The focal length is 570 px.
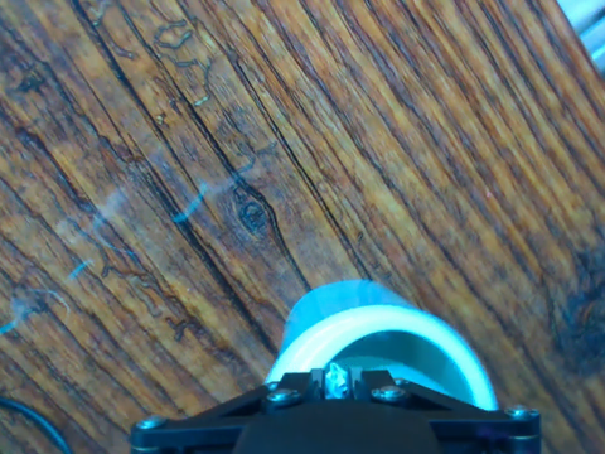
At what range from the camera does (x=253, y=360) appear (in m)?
0.418

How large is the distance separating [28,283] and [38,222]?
1.65 inches

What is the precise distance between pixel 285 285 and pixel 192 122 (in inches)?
5.15

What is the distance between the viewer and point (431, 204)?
412 millimetres

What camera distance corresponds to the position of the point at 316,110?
15.75 inches

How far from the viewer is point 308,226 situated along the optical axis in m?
0.409

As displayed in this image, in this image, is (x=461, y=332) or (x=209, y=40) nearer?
(x=209, y=40)

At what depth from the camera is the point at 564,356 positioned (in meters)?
0.432

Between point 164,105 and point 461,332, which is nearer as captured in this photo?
point 164,105

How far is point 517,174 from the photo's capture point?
16.26 inches

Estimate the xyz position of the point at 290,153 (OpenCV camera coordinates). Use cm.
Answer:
(-0.8, -5.2, 40.3)

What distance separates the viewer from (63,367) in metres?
0.411

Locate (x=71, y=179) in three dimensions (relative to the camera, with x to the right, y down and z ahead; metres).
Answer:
(-0.154, -0.032, 0.396)

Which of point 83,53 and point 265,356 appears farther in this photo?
point 265,356

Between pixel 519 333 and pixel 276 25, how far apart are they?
0.289 metres

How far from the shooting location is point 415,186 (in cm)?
41.0

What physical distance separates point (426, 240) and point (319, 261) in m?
0.081

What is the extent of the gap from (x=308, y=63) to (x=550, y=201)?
0.206m

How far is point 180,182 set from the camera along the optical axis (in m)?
0.401

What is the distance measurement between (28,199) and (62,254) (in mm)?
42

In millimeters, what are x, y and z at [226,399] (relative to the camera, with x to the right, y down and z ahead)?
(-54, 124, 418)
